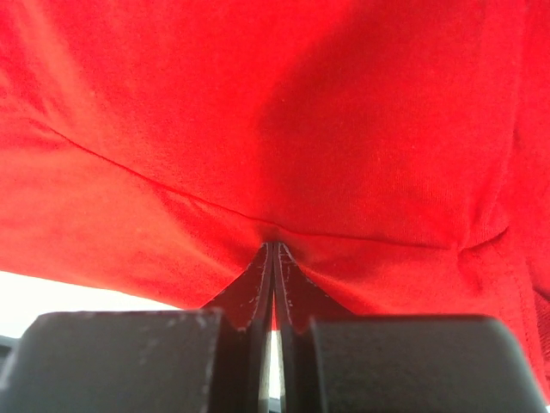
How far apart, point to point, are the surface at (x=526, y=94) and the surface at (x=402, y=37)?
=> 4.1 cm.
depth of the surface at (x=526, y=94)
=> 10.0 cm.
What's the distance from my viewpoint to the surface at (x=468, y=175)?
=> 11.4 cm.
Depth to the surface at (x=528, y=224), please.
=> 11.6 cm.
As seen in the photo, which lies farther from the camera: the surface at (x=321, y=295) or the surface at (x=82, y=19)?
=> The surface at (x=82, y=19).
